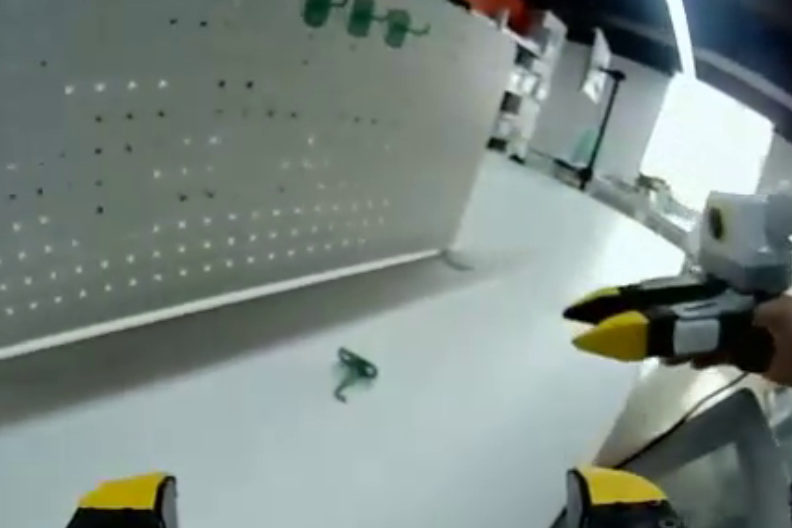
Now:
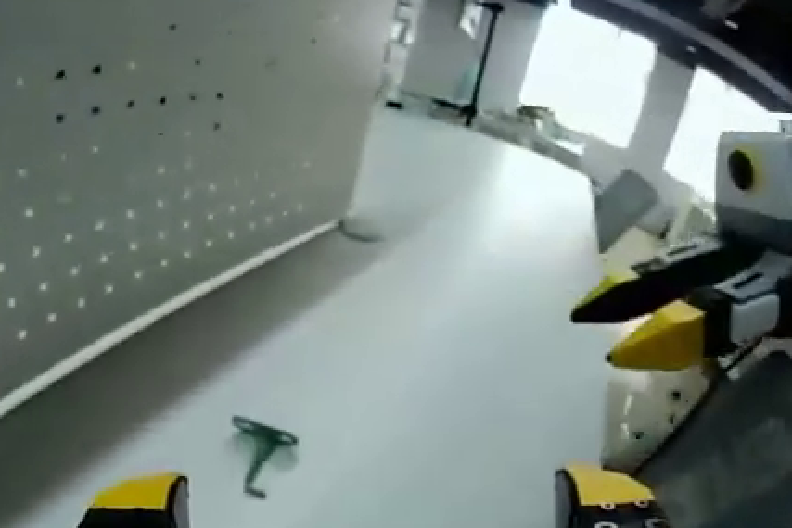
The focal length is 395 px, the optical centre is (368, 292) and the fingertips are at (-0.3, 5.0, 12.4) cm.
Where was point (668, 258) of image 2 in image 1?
[646, 285]
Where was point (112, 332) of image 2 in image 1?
[226, 294]
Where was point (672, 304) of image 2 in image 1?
[628, 313]
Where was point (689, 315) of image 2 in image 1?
[633, 320]
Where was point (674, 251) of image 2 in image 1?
[653, 280]
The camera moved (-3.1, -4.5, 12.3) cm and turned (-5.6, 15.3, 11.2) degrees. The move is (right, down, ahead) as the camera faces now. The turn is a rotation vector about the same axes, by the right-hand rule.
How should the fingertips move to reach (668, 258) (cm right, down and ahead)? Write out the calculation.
Same point in image 1: (646, 285)
Lens distortion: large, but it mostly cancels out here
Corrected for the turn = (646, 285) rotated by (5.6, -15.3, -11.2) degrees = (504, 212)
Shift in x = 504 - 668 = -164 px
Pixels from centre = 504 - 368 = 136 px
Depth = (focal length × move right - pixels from centre × move ahead) / shift = (395 × (-3.1) - 136 × 12.3) / (-164) = (-1224.5 - 1672.8) / (-164) = -2897.3 / (-164) = 17.7 cm
Right of the camera ≈ 17.2 cm
Down from the camera ≈ -2.0 cm
Offset = (right, down, depth) - fingertips = (17.2, -2.0, 17.7) - (-0.3, 5.0, 12.4) = (17.5, -7.0, 5.3) cm
If I closed now, would that point be between the fingertips? no
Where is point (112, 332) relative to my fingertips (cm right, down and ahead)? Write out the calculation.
Same point in image 1: (226, 294)
Lens distortion: too large to triangulate
Depth ≈ 26.0 cm
Right of the camera ≈ -19.9 cm
Down from the camera ≈ 3.1 cm
Offset = (right, down, depth) - fingertips = (-19.9, 3.1, 26.0) - (-0.3, 5.0, 12.4) = (-19.6, -1.9, 13.6) cm
If I closed now, would that point be between the fingertips? no
